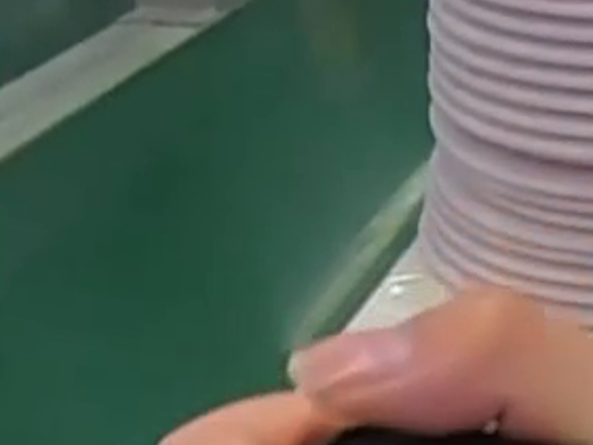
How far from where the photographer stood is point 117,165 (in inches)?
35.36

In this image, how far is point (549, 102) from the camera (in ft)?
1.738

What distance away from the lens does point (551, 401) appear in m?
0.174

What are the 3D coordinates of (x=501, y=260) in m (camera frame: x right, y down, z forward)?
(0.091, 0.017, 0.585)

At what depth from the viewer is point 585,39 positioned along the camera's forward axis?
51.3 centimetres

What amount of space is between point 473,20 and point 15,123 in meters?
0.456

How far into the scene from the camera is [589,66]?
0.516 m

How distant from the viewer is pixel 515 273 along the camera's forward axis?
582mm

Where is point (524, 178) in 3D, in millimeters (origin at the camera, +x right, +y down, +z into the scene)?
(96, -19, 556)

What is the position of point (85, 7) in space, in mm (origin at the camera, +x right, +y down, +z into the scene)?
(-246, -253, 1571)

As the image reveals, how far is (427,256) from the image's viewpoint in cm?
65.0

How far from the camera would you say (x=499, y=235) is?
582mm

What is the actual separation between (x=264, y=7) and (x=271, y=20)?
20mm

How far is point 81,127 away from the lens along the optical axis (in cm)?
87.9
